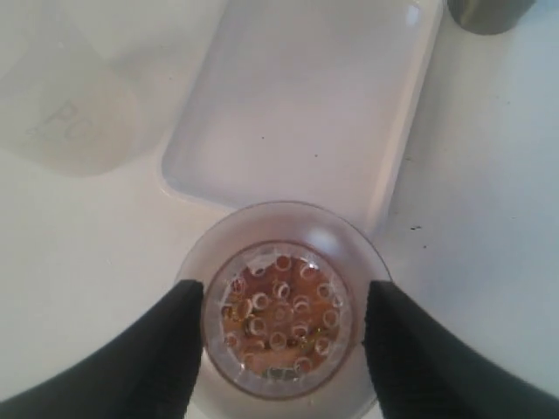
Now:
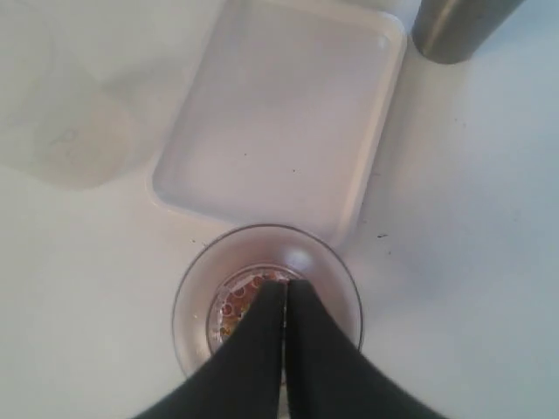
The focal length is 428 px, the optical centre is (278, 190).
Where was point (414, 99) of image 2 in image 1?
[451, 75]
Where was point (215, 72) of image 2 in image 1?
[229, 49]
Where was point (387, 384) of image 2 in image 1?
on the gripper
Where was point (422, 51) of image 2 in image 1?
[459, 20]
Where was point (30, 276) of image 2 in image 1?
[31, 271]
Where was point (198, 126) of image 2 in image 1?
[211, 107]
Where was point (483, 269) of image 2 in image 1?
[533, 264]
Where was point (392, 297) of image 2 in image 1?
[429, 295]
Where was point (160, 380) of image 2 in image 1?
hidden
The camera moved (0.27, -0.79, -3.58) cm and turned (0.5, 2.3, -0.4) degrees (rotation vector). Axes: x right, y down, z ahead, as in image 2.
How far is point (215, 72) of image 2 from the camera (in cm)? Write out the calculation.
In image 1: (229, 49)
Lens distortion: small
With the camera's turn undone = (229, 49) rotated by (-0.5, -2.3, 0.4) degrees = (213, 52)
Shift in y = 52 - 72 = -20 px
Pixels from centre = 52 - 190 = -138 px
Depth = (focal length · move down - pixels from centre · move ahead) / shift = (428 · (-0.79) - (-138) · (-3.58)) / (-20) = (-338.12 - 494.04) / (-20) = -832.16 / (-20) = 41.6 cm
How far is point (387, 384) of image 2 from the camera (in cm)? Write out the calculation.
In image 1: it moves with the camera, so can't triangulate
Estimated depth ≈ 7.0 cm
